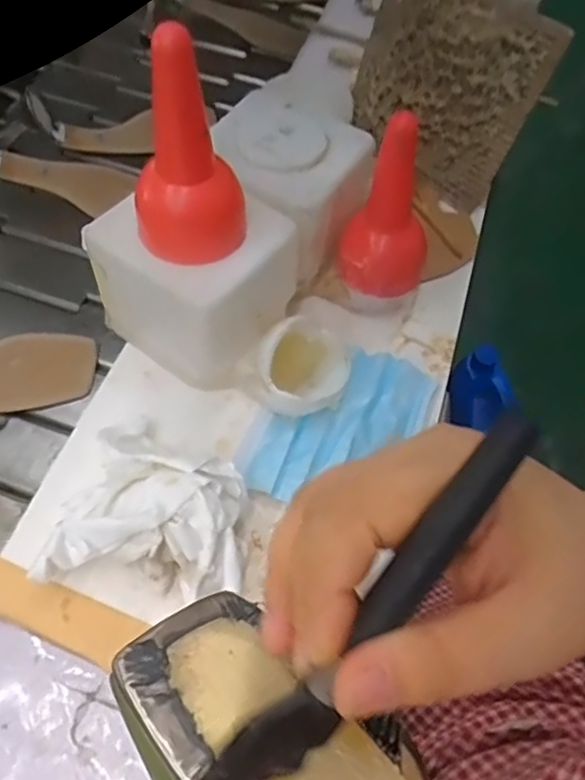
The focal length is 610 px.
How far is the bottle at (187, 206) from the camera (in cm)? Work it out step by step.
Opposite edges: (169, 21), (217, 389)
Physical span ≈ 24.8 cm
Span in the image = sqrt((217 - 169)^2 + (389 - 21)^2) = 371 px
Depth = focal length * physical span / span in the image = 610 * 24.8 / 371 = 40.8 cm
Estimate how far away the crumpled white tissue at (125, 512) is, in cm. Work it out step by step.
Opposite edges: (29, 570), (241, 570)
Physical span ≈ 14.0 cm
Span in the image = 241 - 29 = 212 px
Depth = focal length * physical span / span in the image = 610 * 14.0 / 212 = 40.3 cm
